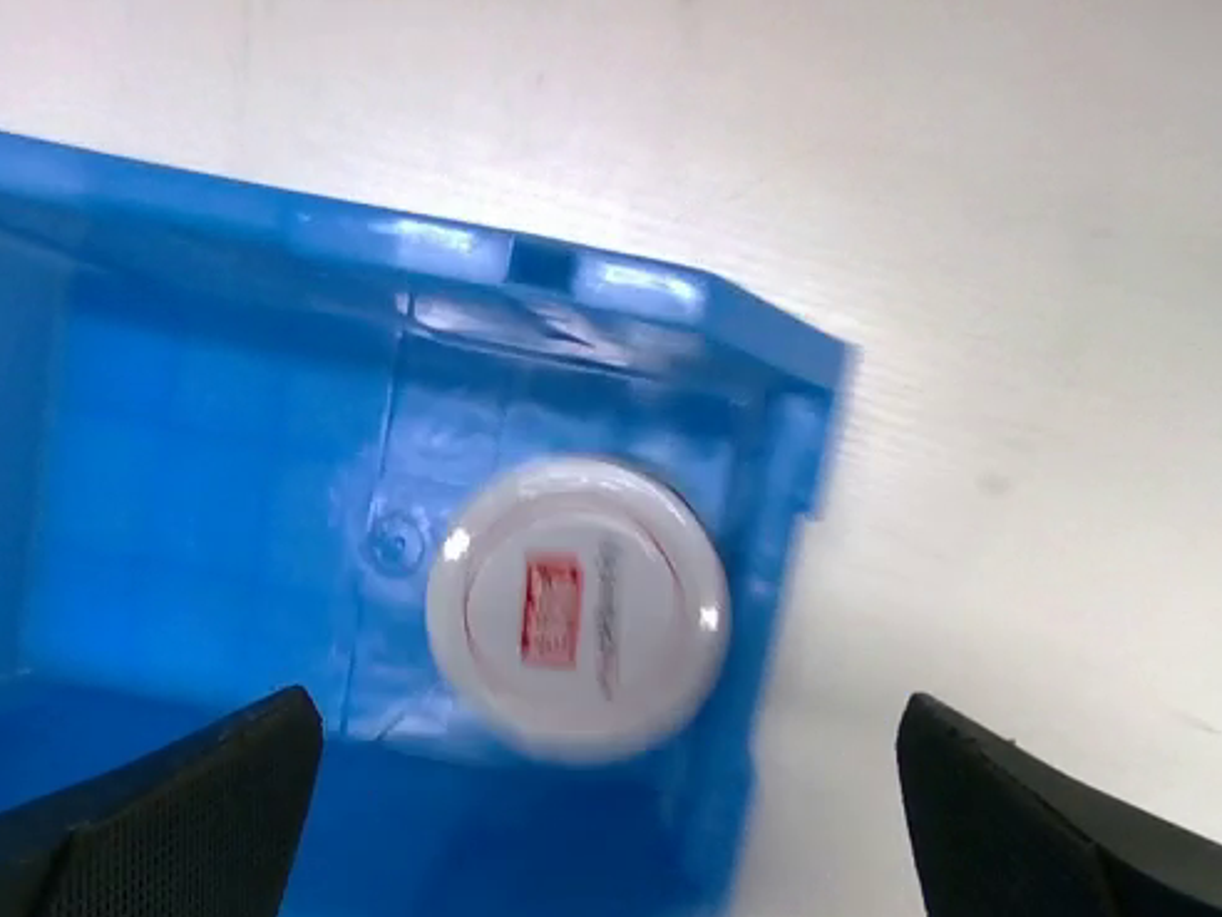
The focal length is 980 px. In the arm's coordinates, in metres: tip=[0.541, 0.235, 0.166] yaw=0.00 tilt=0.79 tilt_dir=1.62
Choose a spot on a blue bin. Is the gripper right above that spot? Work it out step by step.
Blue bin: pixel (180, 418)
Going straight down, the gripper lands at: (626, 662)
Error right in the image ≈ -0.140 m
Error up in the image ≈ 0.056 m
Image right, in the arm's axes = (cos(yaw), sin(yaw)) = (cos(0.00), sin(0.00)) = (1.000, 0.000)
Image up, in the arm's axes = (-sin(yaw), cos(yaw)) = (0.000, 1.000)
Move = error right · image right + error up · image up = -0.140 · (1.000, 0.000) + 0.056 · (0.000, 1.000) = (-0.140, 0.056) m
Target = tip + move = (0.541, 0.235) + (-0.140, 0.056) = (0.401, 0.291) m
Distance to move = √((-0.140)² + 0.056²) = 0.151 m
Lined up (within 0.02 m)? 0.151 ≥ 0.02, so no
